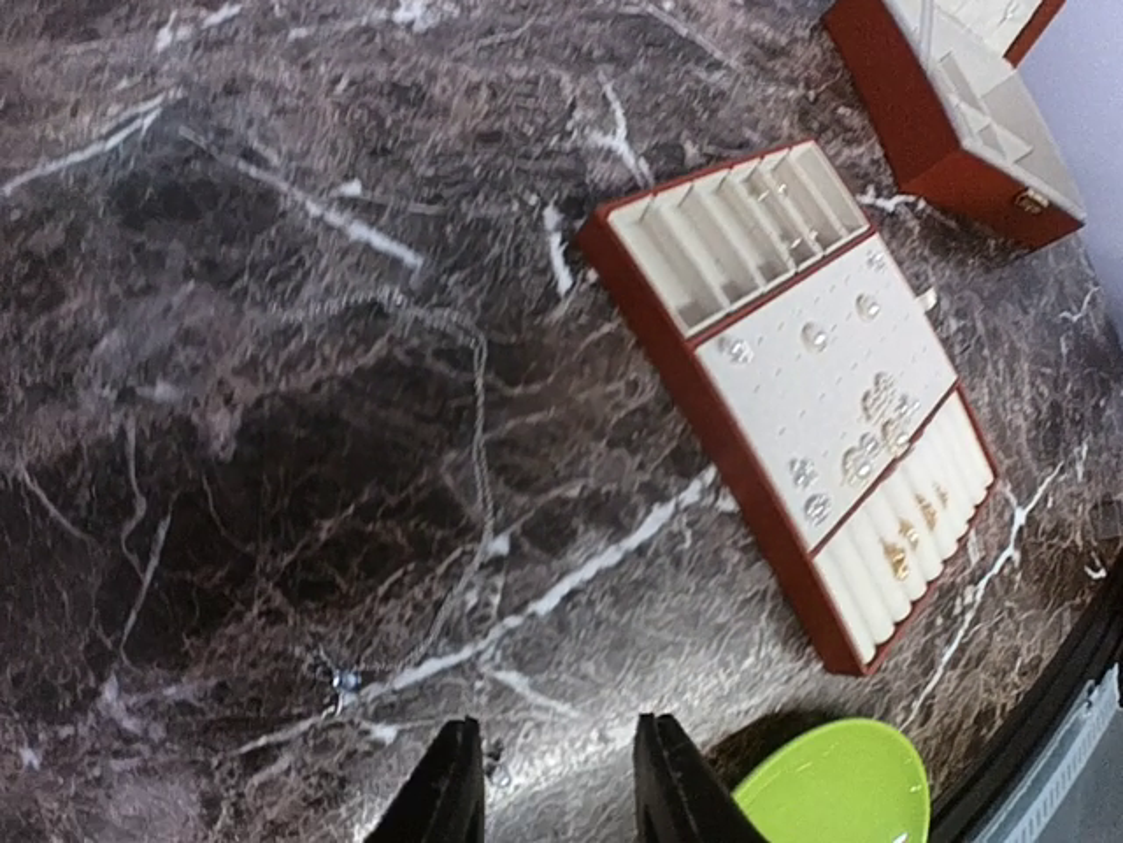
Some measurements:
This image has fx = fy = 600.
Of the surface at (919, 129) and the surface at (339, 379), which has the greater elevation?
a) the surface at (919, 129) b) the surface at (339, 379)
a

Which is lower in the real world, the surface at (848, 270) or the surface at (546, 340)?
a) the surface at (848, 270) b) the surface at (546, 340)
b

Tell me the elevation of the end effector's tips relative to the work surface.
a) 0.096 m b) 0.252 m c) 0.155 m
a

